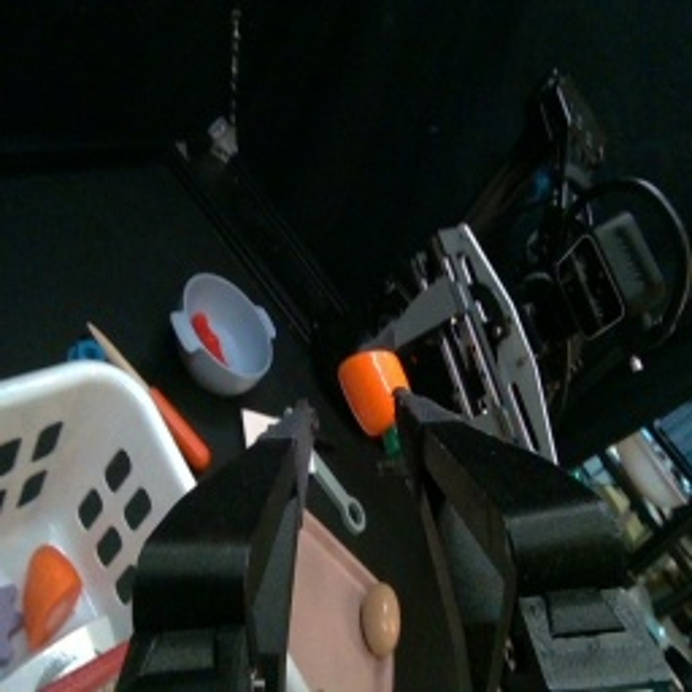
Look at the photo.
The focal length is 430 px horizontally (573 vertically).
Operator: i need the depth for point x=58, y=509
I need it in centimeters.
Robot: I'd estimate 29.0 centimeters.
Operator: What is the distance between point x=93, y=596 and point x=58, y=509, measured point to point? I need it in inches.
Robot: approx 2.0 inches
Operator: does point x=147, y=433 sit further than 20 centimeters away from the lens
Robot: Yes
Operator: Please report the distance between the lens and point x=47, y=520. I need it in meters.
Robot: Around 0.290 meters.
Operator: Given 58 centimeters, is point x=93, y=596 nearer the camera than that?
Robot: Yes
